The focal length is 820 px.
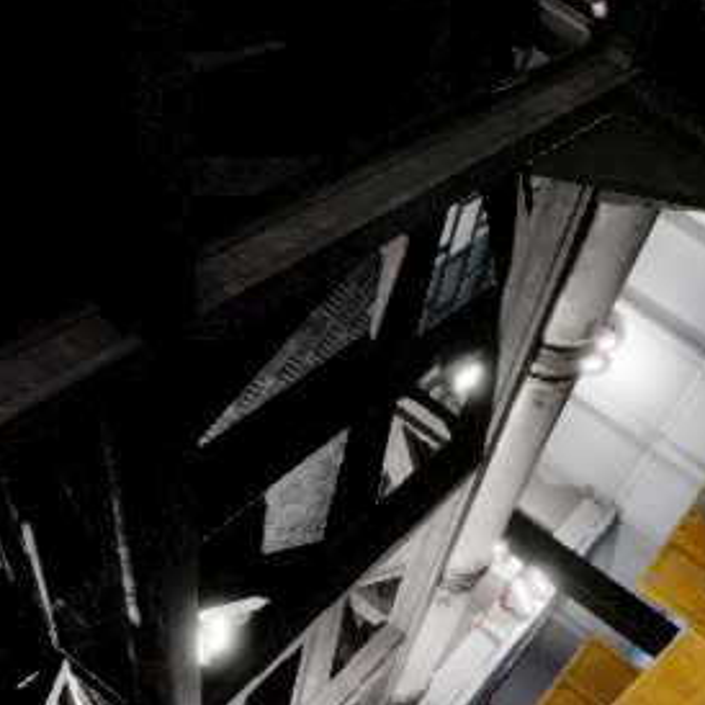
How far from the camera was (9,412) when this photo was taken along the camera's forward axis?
1.41 meters

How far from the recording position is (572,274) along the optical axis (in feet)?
11.5

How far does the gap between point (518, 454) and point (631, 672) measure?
988cm

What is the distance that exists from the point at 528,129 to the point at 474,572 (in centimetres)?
348

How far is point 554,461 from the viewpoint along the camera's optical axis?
31409 mm

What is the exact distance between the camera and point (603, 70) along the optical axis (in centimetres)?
284

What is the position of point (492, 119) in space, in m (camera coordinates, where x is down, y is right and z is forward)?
(-0.63, 0.41, 2.46)

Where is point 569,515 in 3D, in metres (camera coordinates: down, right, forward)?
(6.06, 8.12, 29.58)

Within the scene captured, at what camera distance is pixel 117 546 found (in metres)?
2.21

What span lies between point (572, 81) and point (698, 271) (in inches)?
923

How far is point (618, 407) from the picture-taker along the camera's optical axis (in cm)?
2816

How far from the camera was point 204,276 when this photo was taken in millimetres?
1777

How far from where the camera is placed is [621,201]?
3105 millimetres

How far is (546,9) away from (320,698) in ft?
13.4

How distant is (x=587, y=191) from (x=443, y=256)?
1474 cm

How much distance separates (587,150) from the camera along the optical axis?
2.60 meters

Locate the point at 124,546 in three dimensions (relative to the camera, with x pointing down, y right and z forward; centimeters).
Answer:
(51, -57, 221)

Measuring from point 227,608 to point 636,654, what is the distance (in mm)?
29616
